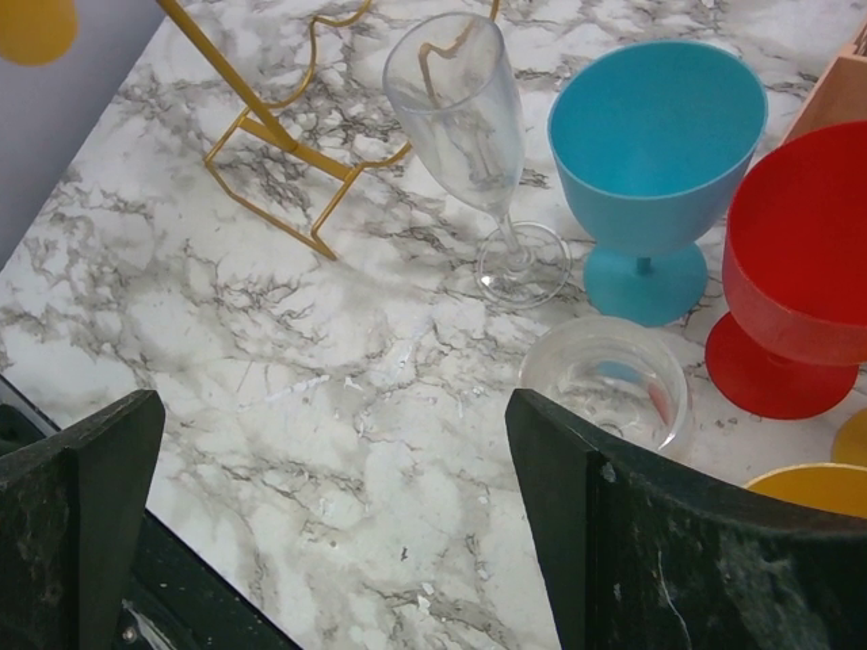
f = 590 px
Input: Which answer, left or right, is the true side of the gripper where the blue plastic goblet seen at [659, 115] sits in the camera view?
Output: Right.
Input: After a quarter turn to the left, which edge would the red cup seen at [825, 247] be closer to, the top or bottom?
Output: Top.
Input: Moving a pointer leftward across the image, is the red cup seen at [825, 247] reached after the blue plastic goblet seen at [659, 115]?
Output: No.
